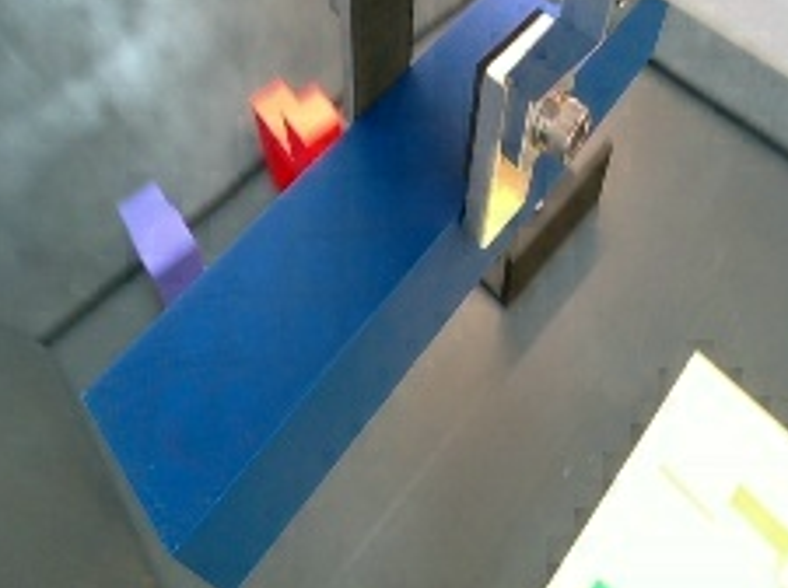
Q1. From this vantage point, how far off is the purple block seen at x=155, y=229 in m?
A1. 0.344 m.

